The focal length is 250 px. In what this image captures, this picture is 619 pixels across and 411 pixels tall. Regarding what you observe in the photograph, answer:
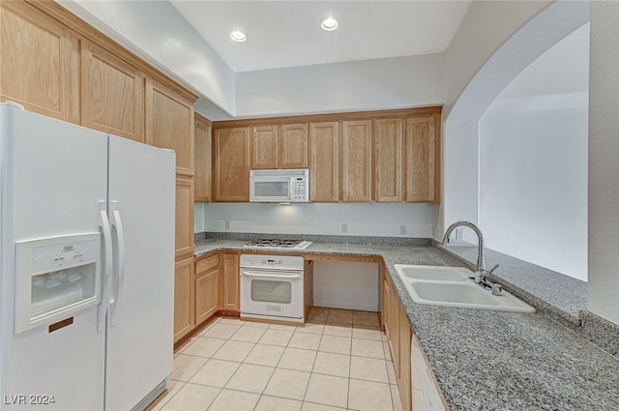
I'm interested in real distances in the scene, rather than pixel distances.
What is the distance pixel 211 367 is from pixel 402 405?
1505 mm

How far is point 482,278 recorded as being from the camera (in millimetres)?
1625

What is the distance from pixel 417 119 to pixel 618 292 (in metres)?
2.44

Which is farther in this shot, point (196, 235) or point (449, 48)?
point (196, 235)

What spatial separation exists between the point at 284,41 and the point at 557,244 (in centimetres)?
393

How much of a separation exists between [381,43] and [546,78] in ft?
6.20

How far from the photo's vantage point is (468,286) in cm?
170

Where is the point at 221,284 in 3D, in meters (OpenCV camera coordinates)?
(-1.05, 0.94, 3.01)

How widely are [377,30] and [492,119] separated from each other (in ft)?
6.24

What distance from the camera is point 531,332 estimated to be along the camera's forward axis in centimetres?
102

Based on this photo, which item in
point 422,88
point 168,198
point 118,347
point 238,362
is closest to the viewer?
point 118,347

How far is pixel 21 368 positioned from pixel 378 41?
3.27m

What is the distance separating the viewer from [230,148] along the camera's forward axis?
3.32 metres

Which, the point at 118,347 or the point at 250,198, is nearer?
the point at 118,347

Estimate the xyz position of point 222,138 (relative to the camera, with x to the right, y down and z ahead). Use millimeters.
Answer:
(-1144, -882, 3344)

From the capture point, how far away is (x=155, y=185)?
1679 mm

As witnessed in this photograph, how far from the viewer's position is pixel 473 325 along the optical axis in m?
1.08

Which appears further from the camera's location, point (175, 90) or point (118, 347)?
point (175, 90)

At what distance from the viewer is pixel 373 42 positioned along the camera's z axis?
2518mm

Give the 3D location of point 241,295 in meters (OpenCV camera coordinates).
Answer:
(-0.80, 1.05, 2.96)

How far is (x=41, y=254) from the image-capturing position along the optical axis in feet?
3.43

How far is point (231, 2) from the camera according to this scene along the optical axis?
2.01m

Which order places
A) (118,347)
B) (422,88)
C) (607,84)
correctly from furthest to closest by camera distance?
(422,88) → (118,347) → (607,84)
